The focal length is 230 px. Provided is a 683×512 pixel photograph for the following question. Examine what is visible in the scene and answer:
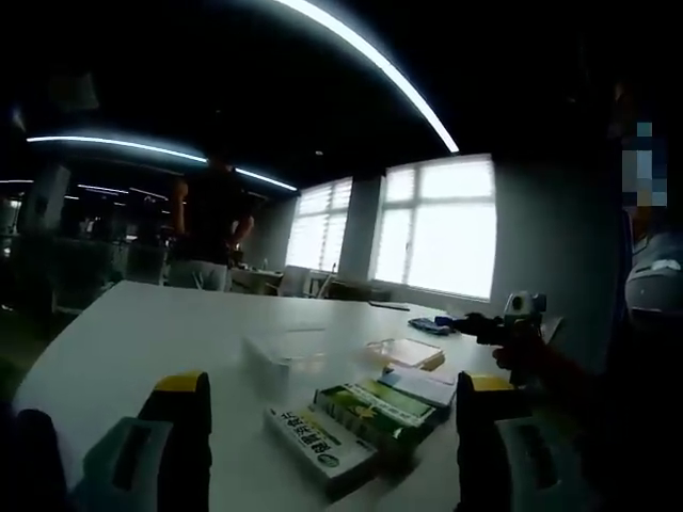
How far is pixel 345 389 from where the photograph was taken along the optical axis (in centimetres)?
25.2

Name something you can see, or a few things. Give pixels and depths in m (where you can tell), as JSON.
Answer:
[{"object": "white-and-blue box", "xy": [421, 385], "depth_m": 0.318}, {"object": "white-and-green box", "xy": [320, 448], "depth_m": 0.159}, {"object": "clear plastic tray", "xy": [284, 352]}, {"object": "green box", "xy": [374, 408], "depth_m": 0.211}]

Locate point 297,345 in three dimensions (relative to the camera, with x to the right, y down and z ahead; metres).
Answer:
(-0.102, 0.187, 0.533)

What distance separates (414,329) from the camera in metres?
0.94

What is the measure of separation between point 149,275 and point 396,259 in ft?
9.95

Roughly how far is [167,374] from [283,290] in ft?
10.31

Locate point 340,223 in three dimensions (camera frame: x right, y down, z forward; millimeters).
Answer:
(43, -761, 3644)

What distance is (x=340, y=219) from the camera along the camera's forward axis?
143.94 inches

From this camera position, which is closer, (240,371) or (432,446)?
(432,446)

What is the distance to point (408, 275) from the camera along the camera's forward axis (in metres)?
2.69

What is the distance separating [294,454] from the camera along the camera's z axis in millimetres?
162

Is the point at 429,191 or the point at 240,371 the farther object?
the point at 429,191

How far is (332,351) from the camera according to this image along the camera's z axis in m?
0.53

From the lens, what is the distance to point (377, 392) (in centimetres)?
29.1

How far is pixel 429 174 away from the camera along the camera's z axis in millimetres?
2572

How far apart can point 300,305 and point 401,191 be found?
2416 millimetres

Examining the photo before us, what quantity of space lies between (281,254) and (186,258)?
358.6cm

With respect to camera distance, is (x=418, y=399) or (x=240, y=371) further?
(x=240, y=371)
